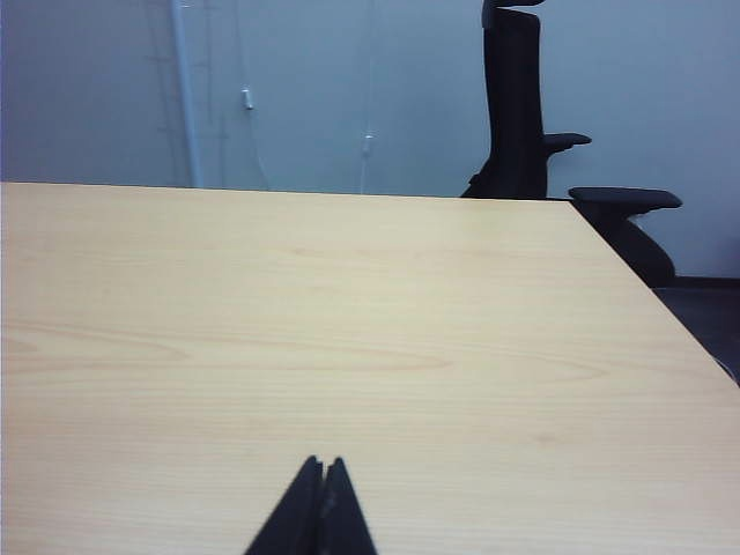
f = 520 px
**Question:** From this vantage point, how far off is the spot at [393, 132] (feet)?
**Answer:** approx. 6.0 feet

**Question:** How much farther from the viewer is the spot at [164, 60] than the spot at [89, 487] (feet)?
**Answer:** approx. 4.7 feet

**Question:** Quick one: the spot at [81, 115] or the spot at [106, 495], which is farther out from the camera?
**Answer:** the spot at [81, 115]

**Question:** The spot at [428, 211] and the spot at [164, 60]: distance (feet)?
**Answer:** approx. 4.7 feet

**Question:** Where along the depth axis is the spot at [428, 211], counting from the camera (feet)?
**Answer:** approx. 2.2 feet

**Question:** The spot at [89, 487] to the spot at [393, 132], how far (feet)?
**Answer:** approx. 5.5 feet

